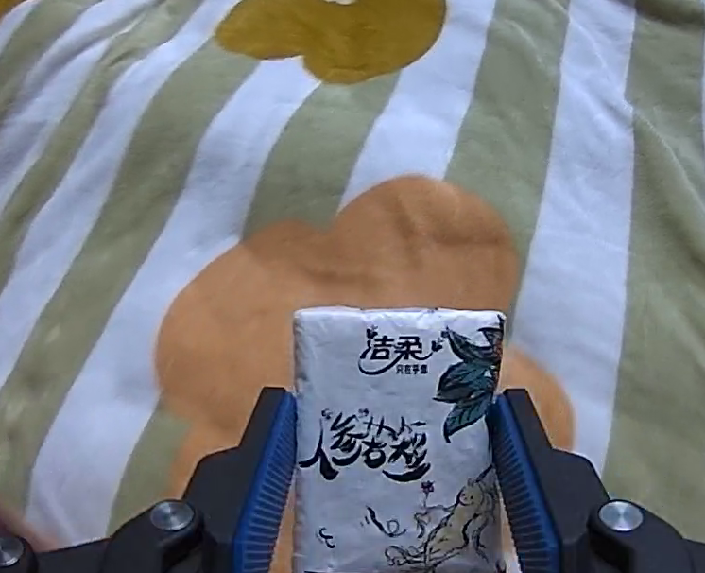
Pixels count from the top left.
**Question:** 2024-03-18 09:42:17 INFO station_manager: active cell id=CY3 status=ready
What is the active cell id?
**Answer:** CY3

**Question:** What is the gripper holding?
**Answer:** a white tissue pack

**Question:** Please tell me the depth of the point at [180, 211] as seen from the camera. (in inches) A rough figure will do. Return JSON.
**Answer:** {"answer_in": 17}

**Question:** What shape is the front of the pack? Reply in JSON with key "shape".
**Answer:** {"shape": "rectangle"}

**Question:** Does the point at [672, 452] appear closer to the camera than the point at [433, 361] in this picture? Return JSON.
**Answer:** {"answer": false}

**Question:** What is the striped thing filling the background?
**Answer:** a blanket

